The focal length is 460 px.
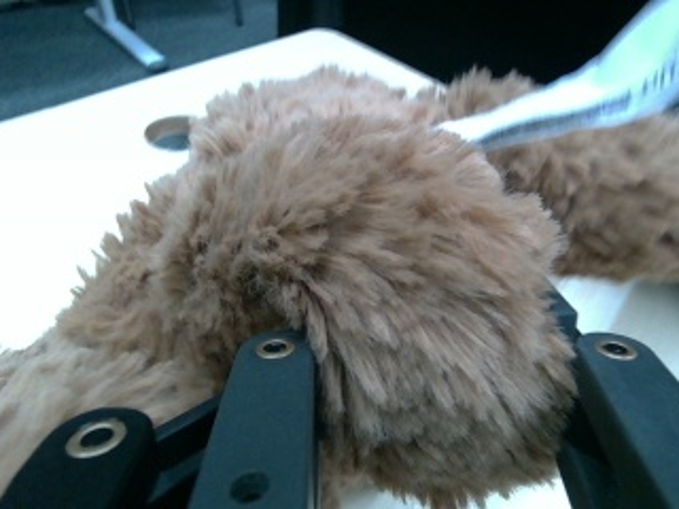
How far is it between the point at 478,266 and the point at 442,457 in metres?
0.032

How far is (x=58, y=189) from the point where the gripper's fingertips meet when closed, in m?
0.289

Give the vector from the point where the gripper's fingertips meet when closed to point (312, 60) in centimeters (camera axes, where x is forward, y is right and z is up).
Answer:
(36.0, -4.5, 20.5)

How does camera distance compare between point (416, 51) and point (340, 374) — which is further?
point (416, 51)

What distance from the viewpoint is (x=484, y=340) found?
7.3 cm

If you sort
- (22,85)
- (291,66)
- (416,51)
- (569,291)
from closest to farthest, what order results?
1. (569,291)
2. (291,66)
3. (416,51)
4. (22,85)

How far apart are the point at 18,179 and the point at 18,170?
1.0cm

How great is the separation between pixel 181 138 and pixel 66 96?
1442 millimetres

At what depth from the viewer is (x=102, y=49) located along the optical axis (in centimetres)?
176.1

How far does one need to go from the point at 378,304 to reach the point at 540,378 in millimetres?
29

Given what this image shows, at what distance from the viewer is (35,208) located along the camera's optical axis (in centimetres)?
30.0

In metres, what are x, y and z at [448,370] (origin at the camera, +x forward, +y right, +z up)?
(0.072, 0.017, -0.018)

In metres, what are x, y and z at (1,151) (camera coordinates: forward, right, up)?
(0.335, -0.231, 0.071)

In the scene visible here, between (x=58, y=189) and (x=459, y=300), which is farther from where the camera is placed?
(x=58, y=189)

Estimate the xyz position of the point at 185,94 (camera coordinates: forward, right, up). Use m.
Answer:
(0.405, -0.131, 0.137)

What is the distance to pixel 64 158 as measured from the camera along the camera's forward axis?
0.336 m

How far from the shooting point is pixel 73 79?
160.6 centimetres

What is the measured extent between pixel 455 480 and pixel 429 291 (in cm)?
3.2

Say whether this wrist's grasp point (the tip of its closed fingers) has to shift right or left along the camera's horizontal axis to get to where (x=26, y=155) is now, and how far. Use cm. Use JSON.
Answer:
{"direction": "left", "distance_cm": 23.3}

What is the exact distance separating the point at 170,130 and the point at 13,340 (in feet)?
0.657

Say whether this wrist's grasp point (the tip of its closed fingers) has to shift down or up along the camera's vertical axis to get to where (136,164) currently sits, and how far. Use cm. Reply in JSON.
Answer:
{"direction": "up", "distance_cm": 7.1}

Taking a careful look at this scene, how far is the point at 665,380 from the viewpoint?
2.39 inches

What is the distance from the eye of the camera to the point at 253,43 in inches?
75.81

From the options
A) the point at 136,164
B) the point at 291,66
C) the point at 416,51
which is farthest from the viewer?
the point at 416,51

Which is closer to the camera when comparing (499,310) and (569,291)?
(499,310)

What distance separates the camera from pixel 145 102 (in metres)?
0.390

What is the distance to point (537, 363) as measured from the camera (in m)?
0.072
